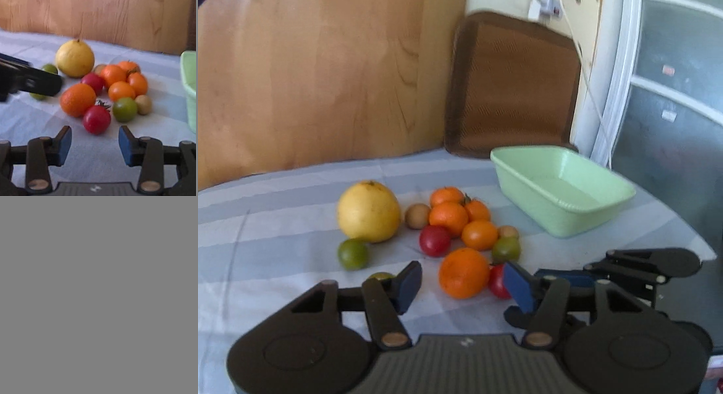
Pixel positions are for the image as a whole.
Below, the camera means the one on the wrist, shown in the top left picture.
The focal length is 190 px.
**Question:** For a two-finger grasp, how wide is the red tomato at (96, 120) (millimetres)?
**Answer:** 27 millimetres

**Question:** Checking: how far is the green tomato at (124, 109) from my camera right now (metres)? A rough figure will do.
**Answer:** 0.20 metres

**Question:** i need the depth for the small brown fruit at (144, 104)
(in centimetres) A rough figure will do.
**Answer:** 21 centimetres

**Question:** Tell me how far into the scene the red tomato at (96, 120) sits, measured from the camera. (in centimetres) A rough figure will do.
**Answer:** 18 centimetres

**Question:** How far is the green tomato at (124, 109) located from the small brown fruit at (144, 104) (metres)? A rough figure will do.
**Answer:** 0.03 metres

